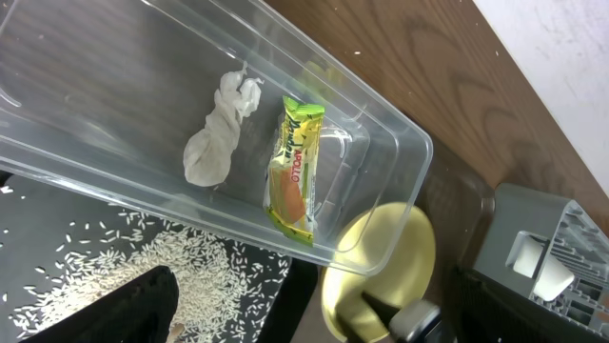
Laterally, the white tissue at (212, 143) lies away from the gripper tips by 3 inches left.
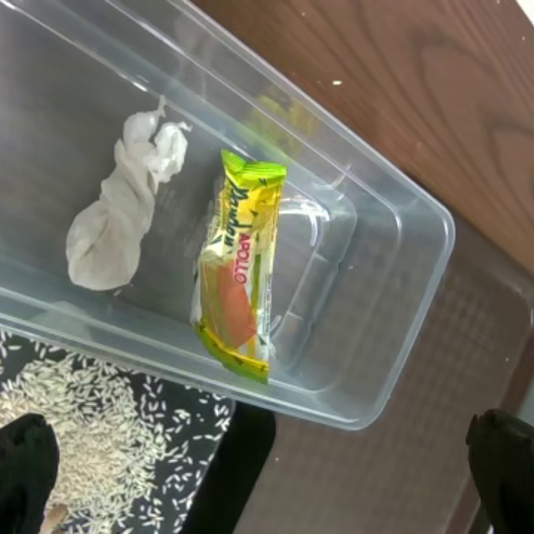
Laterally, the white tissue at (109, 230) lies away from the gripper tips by 3 inches left.
